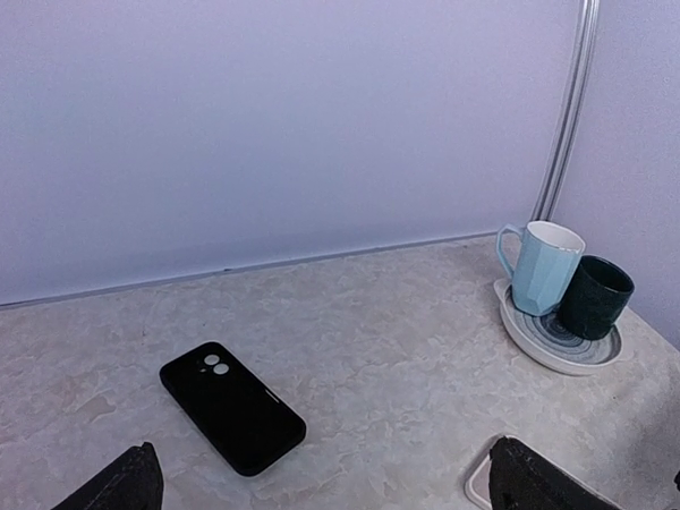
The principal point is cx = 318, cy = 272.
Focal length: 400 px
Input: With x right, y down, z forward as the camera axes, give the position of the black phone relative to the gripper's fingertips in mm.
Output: (-77, 75, 251)
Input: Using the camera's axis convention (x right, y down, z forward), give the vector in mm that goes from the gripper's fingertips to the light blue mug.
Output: (276, -78, 325)
